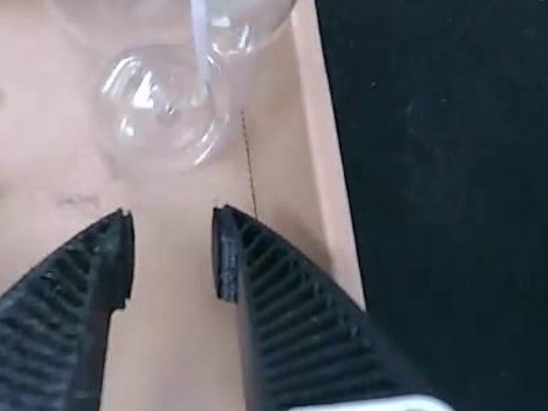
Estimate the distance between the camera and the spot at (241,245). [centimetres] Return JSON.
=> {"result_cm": 12.3}
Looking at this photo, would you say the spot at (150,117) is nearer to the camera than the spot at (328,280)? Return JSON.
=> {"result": false}
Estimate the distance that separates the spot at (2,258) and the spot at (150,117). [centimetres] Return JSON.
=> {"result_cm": 5.4}
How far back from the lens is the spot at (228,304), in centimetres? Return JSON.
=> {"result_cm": 16.5}
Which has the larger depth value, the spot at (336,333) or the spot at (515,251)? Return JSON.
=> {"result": "spot at (515,251)"}
